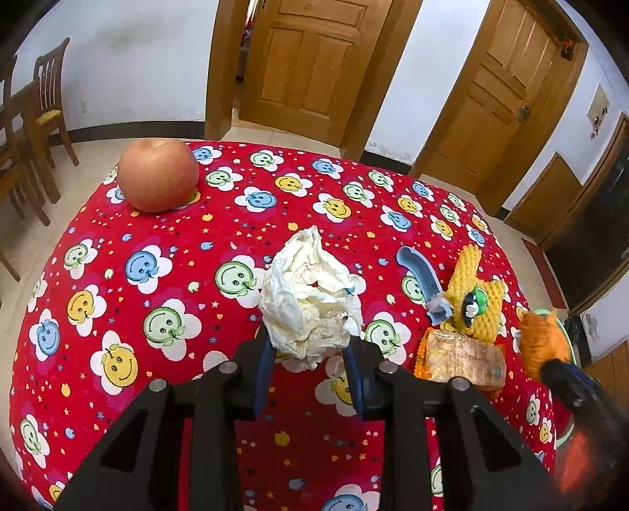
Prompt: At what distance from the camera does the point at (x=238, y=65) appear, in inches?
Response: approx. 47.3 in

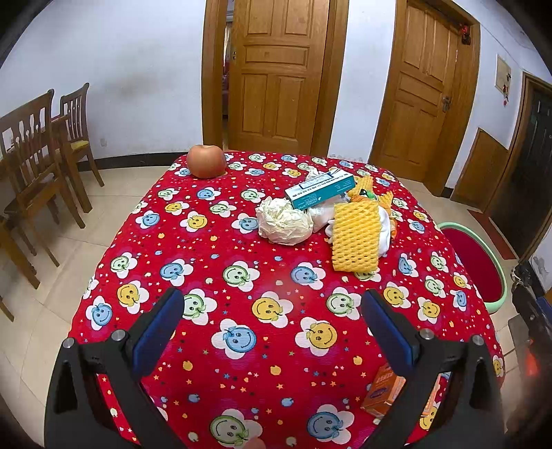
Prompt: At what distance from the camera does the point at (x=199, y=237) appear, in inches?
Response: approx. 10.1 in

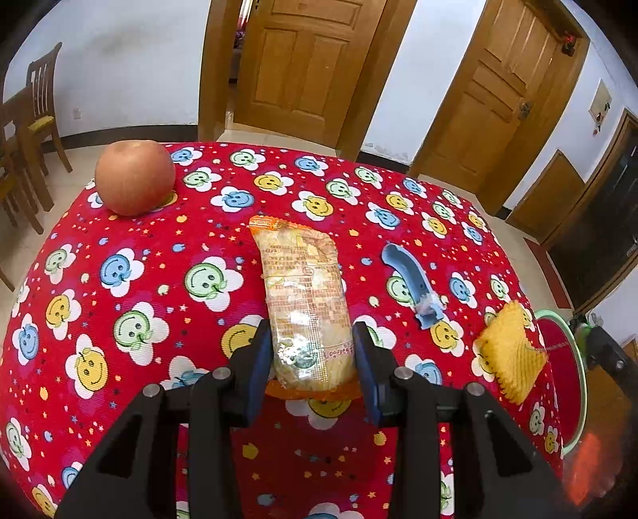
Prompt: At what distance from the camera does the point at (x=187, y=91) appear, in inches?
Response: approx. 38.2 in

